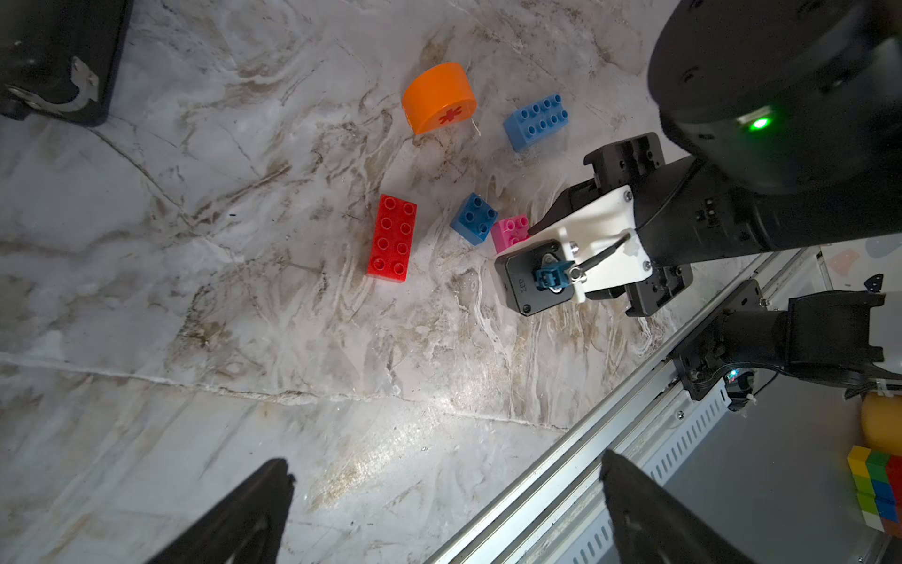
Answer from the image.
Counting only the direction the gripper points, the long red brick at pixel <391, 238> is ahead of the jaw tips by 19.0 centimetres.
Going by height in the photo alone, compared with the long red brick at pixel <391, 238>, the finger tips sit lower.
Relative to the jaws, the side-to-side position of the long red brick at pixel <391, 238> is 4.5 centimetres left.
